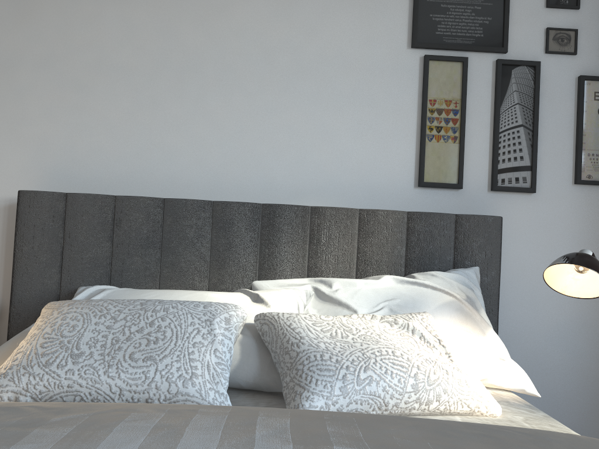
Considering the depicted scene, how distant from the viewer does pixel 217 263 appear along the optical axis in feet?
5.84

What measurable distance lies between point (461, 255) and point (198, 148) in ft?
3.40

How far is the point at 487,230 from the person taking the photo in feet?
5.89

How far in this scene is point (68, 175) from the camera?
1.95 meters

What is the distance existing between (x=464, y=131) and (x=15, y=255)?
65.7 inches

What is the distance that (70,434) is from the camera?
71 centimetres

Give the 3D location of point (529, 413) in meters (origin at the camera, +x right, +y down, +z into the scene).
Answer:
(0.55, 0.43, 1.24)

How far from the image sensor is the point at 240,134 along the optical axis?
1.96 m

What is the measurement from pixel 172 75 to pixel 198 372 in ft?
4.22

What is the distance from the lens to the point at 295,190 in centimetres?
196

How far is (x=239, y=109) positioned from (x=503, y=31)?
1.05 metres

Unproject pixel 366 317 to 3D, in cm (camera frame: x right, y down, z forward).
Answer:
(17, 22, 135)

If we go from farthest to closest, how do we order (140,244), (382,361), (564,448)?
(140,244)
(382,361)
(564,448)

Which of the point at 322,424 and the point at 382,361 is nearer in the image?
the point at 322,424

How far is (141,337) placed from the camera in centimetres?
113

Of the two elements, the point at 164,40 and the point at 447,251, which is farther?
the point at 164,40

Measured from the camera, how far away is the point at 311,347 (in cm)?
116

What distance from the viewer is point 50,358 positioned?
1066 mm

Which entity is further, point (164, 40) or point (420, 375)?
point (164, 40)

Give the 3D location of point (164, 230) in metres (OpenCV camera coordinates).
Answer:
(-0.46, -0.01, 1.78)

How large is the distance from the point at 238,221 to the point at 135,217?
14.0 inches

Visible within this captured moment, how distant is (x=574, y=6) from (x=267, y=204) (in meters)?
1.41

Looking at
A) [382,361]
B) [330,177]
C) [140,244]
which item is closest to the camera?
[382,361]
